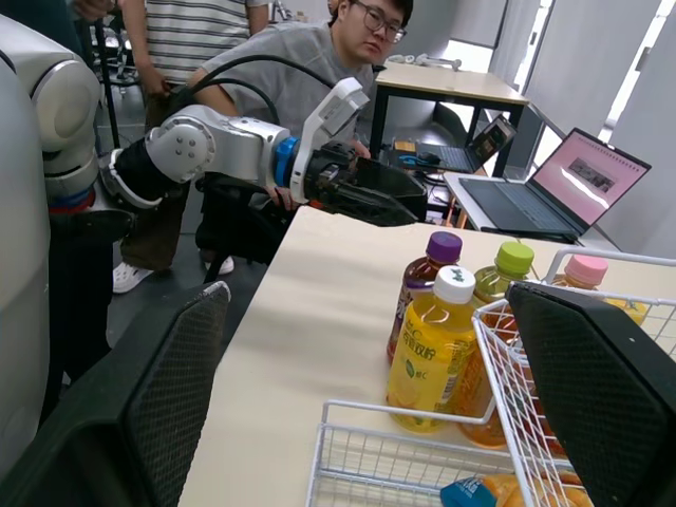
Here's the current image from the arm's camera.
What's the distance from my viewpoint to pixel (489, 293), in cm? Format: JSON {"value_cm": 36.5}
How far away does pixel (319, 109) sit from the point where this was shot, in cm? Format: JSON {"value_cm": 34.6}
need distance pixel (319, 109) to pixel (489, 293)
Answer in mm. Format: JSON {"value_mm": 216}
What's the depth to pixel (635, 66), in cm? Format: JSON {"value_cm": 119.2}
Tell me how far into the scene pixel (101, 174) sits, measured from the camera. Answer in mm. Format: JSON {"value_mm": 395}
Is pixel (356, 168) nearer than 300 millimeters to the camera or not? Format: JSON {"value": false}
